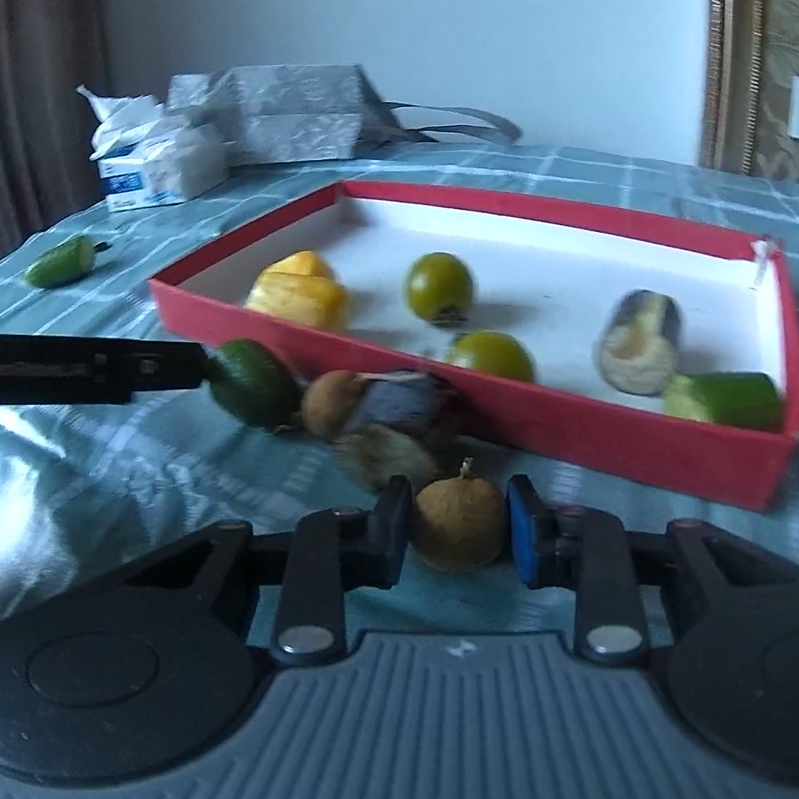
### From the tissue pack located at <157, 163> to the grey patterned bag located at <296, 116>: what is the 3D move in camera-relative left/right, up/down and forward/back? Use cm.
Right: 13.4 cm, up: 7.7 cm and forward: 8.5 cm

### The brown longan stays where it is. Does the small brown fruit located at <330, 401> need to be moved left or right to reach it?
Right

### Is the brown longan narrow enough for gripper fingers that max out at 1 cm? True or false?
False

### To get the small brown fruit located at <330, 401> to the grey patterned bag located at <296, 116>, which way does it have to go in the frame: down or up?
Up

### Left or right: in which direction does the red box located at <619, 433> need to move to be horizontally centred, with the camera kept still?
Left

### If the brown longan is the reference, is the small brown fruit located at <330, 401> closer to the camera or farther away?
Farther

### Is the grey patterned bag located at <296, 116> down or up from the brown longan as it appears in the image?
Up

